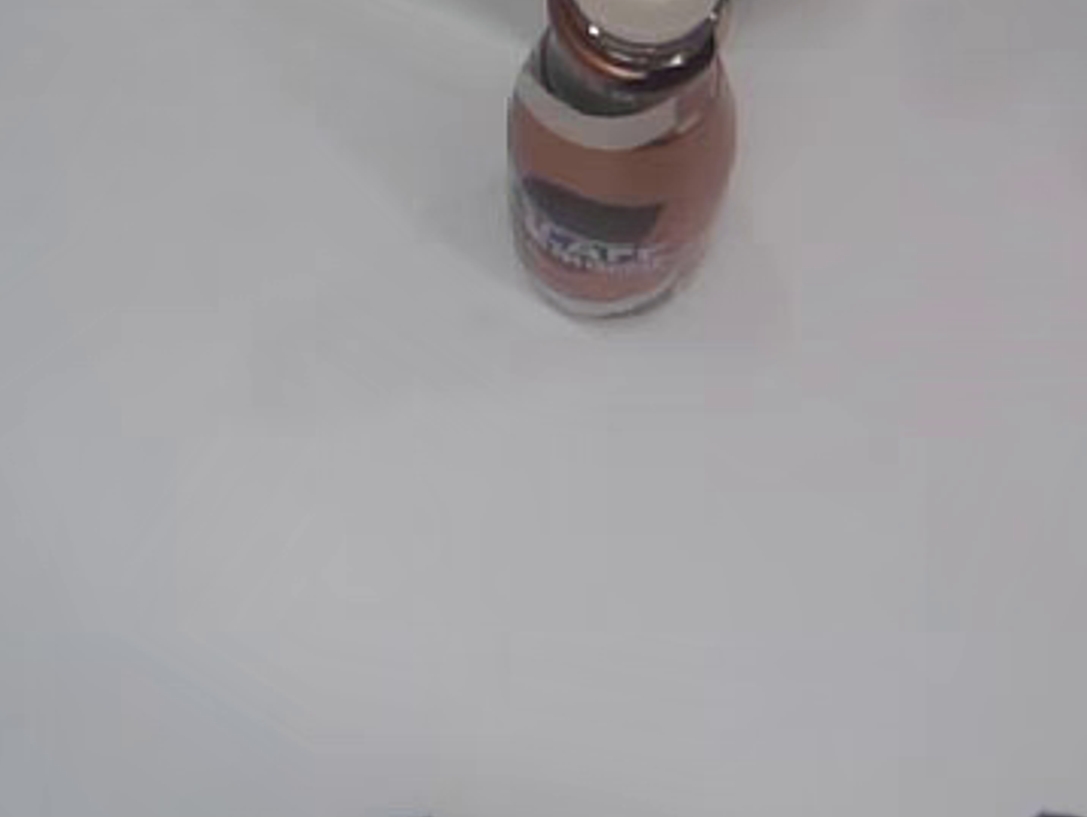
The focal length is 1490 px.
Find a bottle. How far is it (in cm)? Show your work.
Location: (620, 110)
Endpoints: (517, 85), (727, 85)
Apparent size = 727 − 517 = 210 px
Physical size ≈ 5.0 cm
Depth = focal length × physical size ÷ apparent size = 1490 × 5.0 ÷ 210 = 35.5 cm
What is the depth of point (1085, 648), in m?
0.443
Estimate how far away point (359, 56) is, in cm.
44.5
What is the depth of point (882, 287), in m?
0.453
